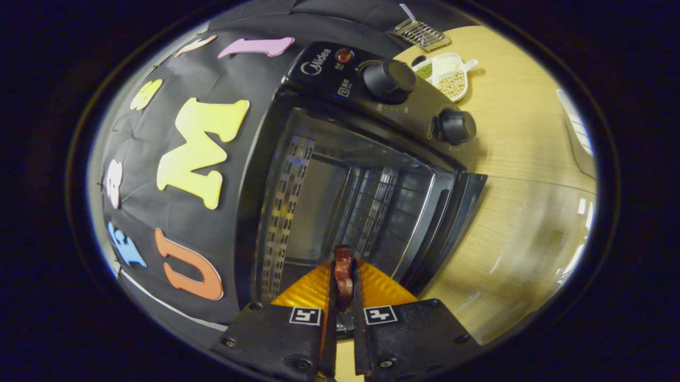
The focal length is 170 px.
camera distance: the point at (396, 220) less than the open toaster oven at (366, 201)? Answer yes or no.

Yes

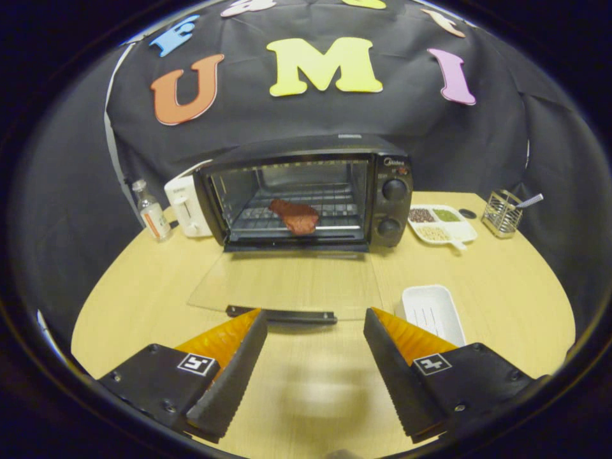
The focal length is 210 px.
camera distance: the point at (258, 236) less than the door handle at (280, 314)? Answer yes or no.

No

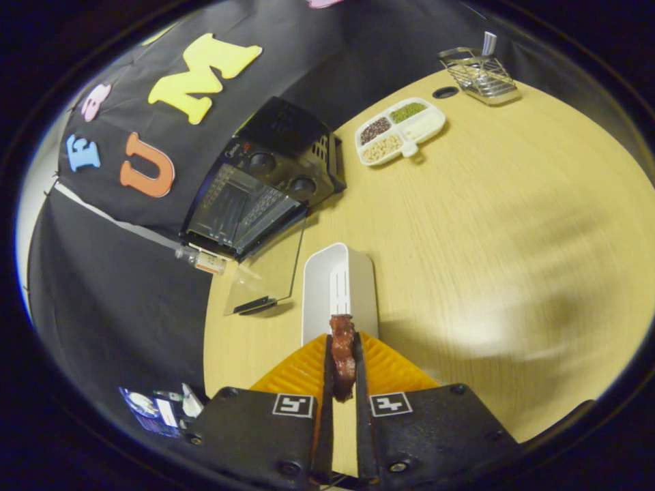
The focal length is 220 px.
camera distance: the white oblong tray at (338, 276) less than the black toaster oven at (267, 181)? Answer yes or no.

Yes

